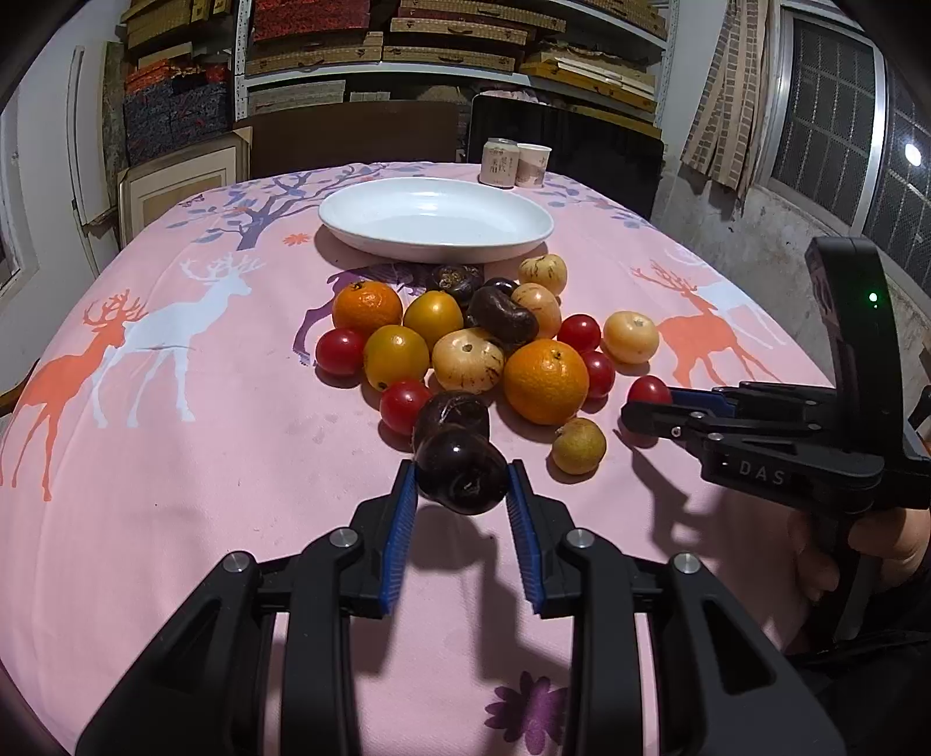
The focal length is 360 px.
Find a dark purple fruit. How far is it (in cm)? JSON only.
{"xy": [460, 471], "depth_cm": 10.6}
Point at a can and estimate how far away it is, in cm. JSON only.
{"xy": [502, 153], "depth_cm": 52.4}
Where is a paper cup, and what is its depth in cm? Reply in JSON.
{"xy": [535, 156], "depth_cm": 54.7}
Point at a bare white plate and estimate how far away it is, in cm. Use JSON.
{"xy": [412, 218], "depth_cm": 39.0}
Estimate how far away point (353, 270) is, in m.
0.299
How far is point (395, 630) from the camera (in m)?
0.111
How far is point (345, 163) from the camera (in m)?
1.156
